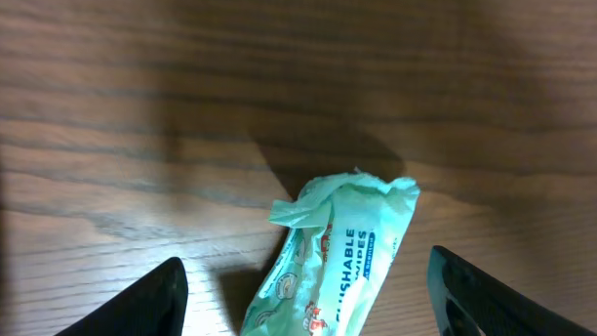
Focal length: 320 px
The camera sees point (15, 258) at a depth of 5.0 inches.
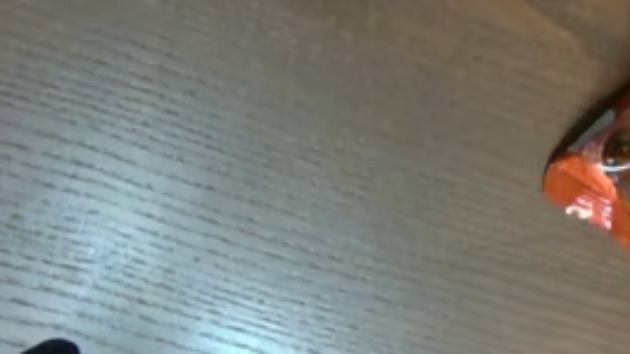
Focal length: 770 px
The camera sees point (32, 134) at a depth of 9.7 inches.
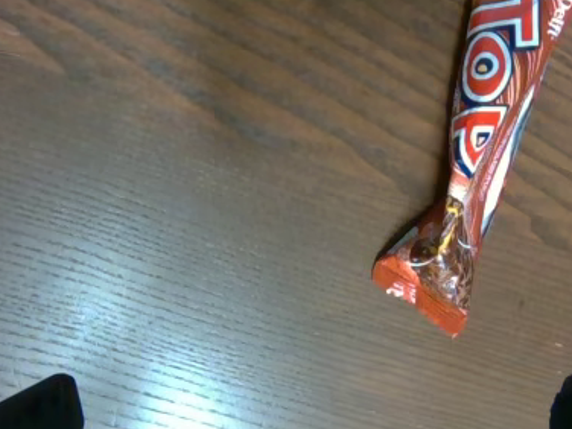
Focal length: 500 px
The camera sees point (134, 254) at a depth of 9.4 inches.
